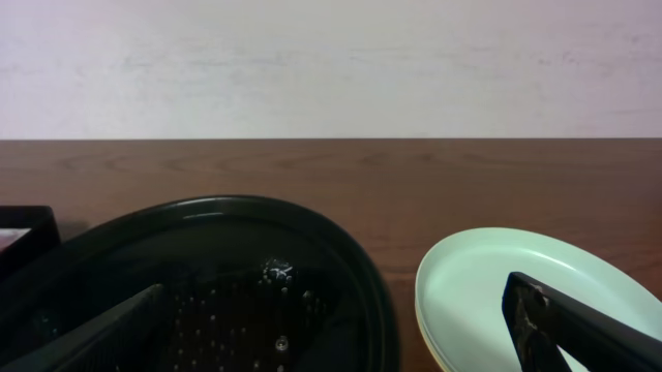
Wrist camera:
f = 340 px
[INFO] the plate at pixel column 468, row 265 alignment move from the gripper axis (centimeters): right by 13.1 / down by 12.8
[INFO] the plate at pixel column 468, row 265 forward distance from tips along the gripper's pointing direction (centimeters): 18.4
